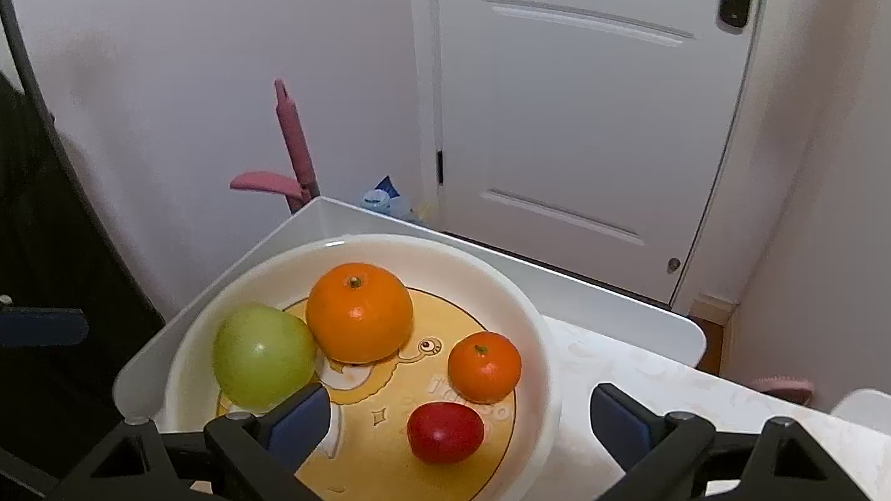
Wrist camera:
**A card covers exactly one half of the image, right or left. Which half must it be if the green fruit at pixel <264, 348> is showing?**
right

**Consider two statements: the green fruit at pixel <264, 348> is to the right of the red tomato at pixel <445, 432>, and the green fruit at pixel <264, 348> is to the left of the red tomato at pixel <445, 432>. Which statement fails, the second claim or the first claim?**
the first claim

